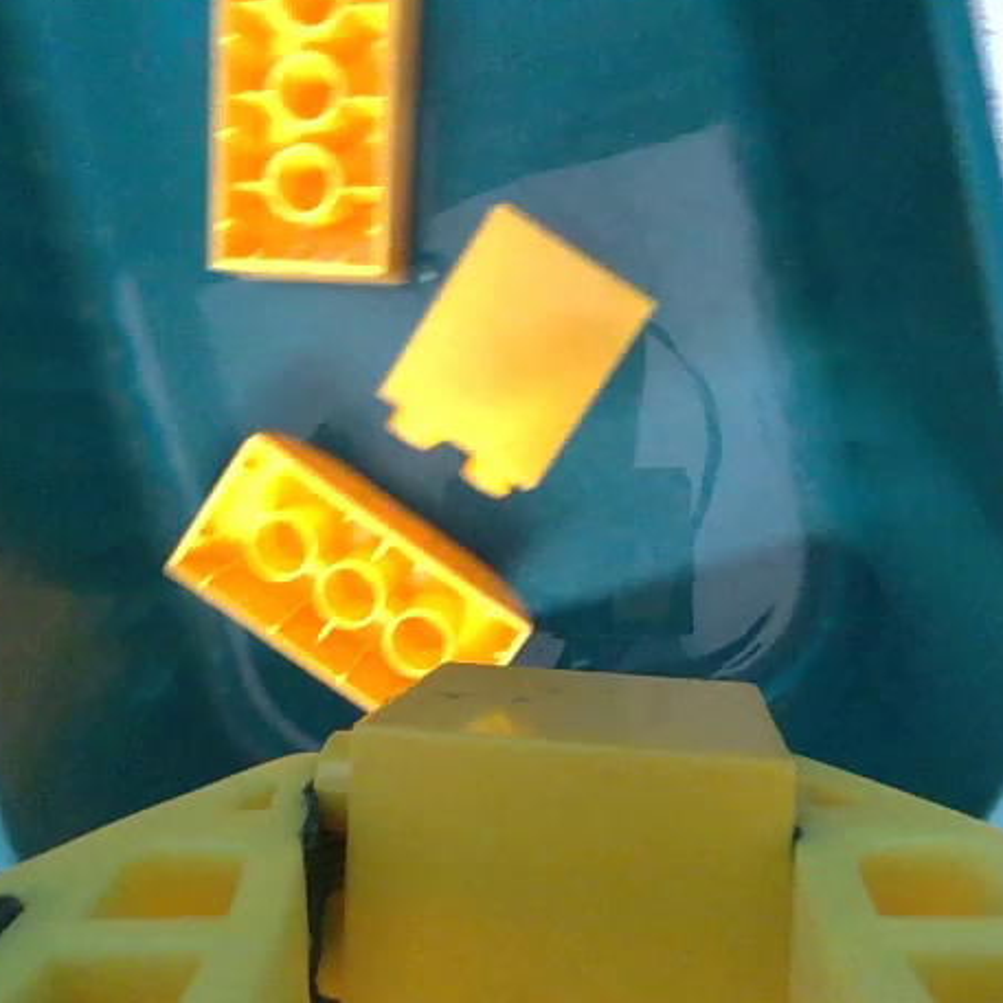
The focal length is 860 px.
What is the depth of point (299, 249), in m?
0.16
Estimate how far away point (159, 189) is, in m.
0.18
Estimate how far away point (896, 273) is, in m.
0.14
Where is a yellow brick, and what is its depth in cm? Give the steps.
Pixel: (569, 837)
Edges: (350, 834), (791, 834)
Apparent size = 791 − 350 = 441 px
True size ≈ 3.6 cm
Depth = focal length × true size / apparent size = 860 × 3.6 / 441 = 7.0 cm
